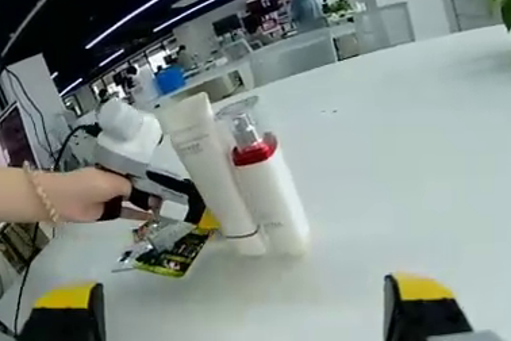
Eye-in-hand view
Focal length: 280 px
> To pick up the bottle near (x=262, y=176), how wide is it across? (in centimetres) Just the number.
4.7
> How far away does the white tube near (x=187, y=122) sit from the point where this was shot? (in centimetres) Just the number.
25.6
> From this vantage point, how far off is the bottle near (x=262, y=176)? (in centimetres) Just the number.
24.1
